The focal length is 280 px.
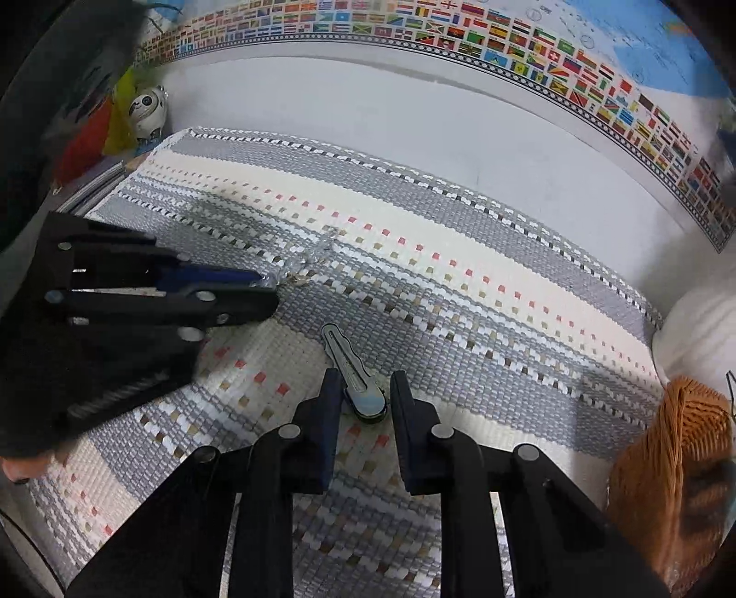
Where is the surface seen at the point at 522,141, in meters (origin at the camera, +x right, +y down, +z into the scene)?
(0.128, -0.135, 0.178)

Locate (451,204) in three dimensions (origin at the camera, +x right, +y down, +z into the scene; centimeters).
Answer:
(6.9, -8.4, 21.4)

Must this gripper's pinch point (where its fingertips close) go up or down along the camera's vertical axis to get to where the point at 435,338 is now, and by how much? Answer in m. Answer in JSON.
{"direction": "up", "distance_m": 0.019}

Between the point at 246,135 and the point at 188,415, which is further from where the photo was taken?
the point at 246,135

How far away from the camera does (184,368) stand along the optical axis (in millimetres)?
69

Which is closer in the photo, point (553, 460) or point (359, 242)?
point (553, 460)

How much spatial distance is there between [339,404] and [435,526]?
7.3 centimetres

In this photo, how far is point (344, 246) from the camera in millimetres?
183

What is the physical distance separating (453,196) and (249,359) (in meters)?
0.198

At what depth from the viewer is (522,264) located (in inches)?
7.56

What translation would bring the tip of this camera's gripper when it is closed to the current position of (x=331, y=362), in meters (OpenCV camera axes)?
(-0.018, -0.009, 0.007)

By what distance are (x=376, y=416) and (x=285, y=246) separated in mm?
121

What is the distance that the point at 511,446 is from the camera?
0.118 metres

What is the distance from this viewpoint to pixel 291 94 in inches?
8.73

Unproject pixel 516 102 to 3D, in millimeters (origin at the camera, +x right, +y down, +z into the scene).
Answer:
(118, -160, 156)

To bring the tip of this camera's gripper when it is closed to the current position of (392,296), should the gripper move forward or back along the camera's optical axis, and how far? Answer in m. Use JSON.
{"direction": "forward", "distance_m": 0.036}

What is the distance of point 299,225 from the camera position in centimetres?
19.0

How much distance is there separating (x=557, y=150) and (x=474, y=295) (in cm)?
14.9

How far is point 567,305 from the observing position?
17.7 centimetres

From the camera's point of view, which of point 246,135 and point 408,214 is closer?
point 408,214

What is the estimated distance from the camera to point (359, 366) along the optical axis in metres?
0.132

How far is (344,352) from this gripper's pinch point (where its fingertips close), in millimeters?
20

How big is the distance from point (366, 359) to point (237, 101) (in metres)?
0.328

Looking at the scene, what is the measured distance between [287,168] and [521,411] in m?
0.258

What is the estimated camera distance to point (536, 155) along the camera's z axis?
0.180 m

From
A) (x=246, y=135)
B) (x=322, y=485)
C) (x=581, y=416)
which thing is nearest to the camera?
(x=322, y=485)

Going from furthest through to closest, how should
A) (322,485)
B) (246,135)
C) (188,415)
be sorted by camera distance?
1. (246,135)
2. (188,415)
3. (322,485)
